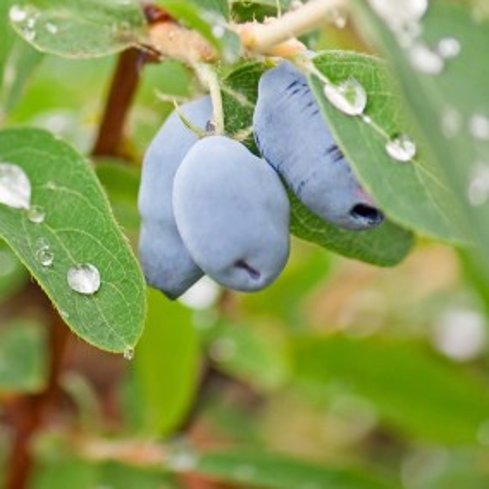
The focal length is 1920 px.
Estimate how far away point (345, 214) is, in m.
0.190
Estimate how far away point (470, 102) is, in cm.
17.0
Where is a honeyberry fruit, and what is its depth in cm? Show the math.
Pixel: (159, 202)
Opposite edges: (160, 290), (176, 109)
Apparent size = sqrt((176 - 160)^2 + (290 - 109)^2) = 182 px
True size: about 1.8 cm
Distance from the camera = focal length * true size / apparent size = 1920 * 1.8 / 182 = 19.0 cm
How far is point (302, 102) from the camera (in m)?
0.192
